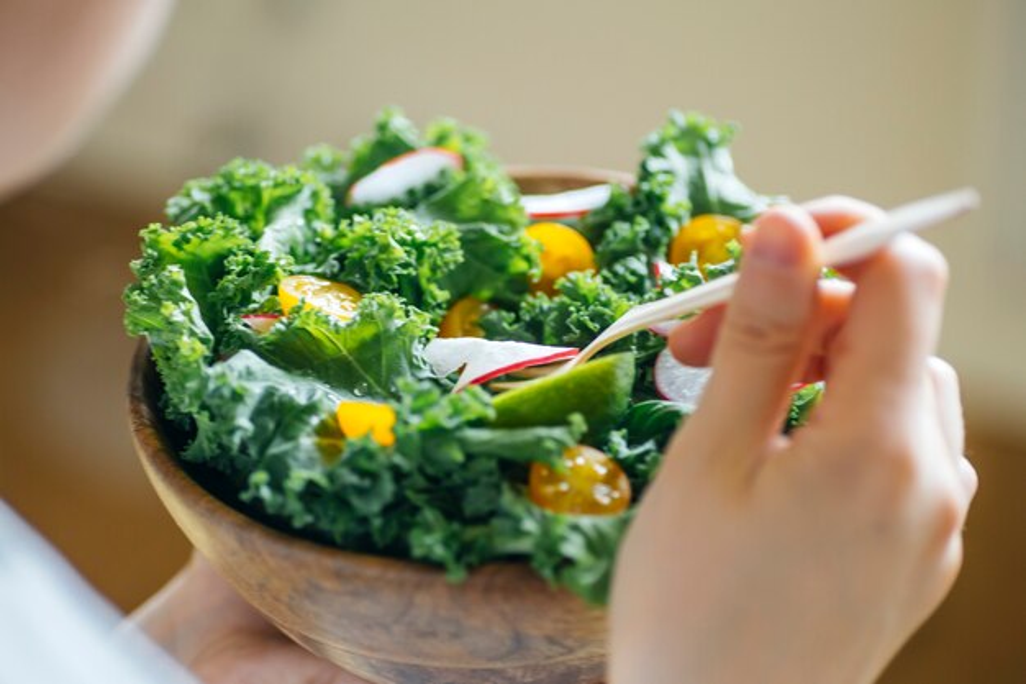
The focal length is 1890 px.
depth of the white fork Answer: 16.0 inches.
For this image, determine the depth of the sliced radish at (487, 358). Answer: 19.4 inches.
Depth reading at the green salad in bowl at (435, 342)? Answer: 20.1 inches.
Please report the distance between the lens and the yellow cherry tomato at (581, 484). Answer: 17.6 inches.
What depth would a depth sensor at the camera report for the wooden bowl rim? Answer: 18.0 inches.
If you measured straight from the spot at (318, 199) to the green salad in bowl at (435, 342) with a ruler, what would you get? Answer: 3.5 inches.
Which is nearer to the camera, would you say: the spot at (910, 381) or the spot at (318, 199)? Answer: The spot at (910, 381).
